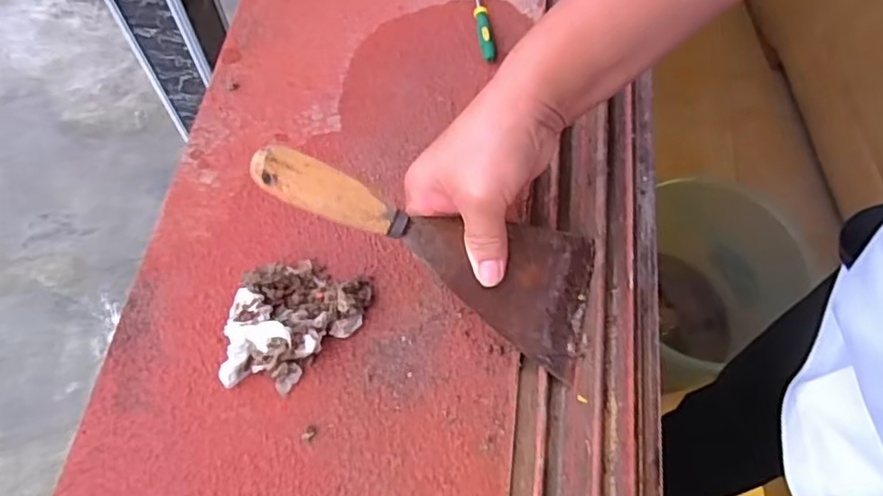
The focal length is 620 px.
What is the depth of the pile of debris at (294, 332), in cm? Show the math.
Opposite edges: (224, 325), (363, 324)
Real size: about 8.5 cm
Apparent size = sqrt((363 - 224)^2 + (325 - 324)^2) = 139 px
Distance from the camera = focal length * real size / apparent size = 620 * 8.5 / 139 = 37.9 cm
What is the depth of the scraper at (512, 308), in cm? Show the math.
Opposite edges: (255, 151), (575, 358)
Real size: about 21.8 cm
Apparent size = sqrt((575 - 255)^2 + (358 - 151)^2) = 381 px
Distance from the camera = focal length * real size / apparent size = 620 * 21.8 / 381 = 35.5 cm
